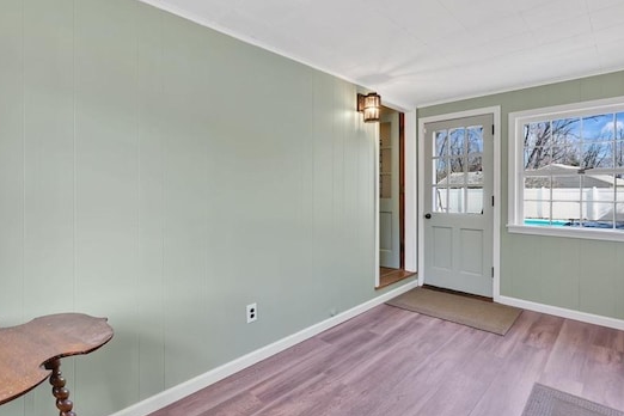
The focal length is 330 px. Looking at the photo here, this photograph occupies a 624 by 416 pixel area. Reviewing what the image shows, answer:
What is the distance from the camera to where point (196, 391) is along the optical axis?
2145 mm

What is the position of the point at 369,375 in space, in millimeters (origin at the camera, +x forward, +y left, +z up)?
(2296, -408, -1154)

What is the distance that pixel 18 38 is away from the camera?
5.03 ft

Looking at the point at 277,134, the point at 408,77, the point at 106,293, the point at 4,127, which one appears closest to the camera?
the point at 4,127

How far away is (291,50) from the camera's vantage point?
2519 millimetres

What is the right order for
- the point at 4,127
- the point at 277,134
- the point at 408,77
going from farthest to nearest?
the point at 408,77 > the point at 277,134 > the point at 4,127

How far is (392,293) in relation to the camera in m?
3.80

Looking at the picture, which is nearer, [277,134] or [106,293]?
[106,293]

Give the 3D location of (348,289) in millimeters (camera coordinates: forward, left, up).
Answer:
(3225, -366, -792)

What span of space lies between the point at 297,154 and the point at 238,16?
1.05m

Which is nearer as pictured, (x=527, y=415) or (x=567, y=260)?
(x=527, y=415)

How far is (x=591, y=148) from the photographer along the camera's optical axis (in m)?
2.96

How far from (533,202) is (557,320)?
1.17 m

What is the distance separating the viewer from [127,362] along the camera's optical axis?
6.16ft

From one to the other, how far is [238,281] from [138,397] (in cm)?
82

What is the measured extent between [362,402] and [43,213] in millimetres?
1979

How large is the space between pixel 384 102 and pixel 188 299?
2.85 meters

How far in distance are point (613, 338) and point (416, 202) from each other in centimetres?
223

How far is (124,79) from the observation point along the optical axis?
71.3 inches

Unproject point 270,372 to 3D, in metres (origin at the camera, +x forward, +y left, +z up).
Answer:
(2.36, 0.28, -1.14)

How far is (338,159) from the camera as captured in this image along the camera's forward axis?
3.07 meters

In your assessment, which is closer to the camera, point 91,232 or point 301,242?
point 91,232

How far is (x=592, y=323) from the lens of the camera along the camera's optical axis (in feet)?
9.66
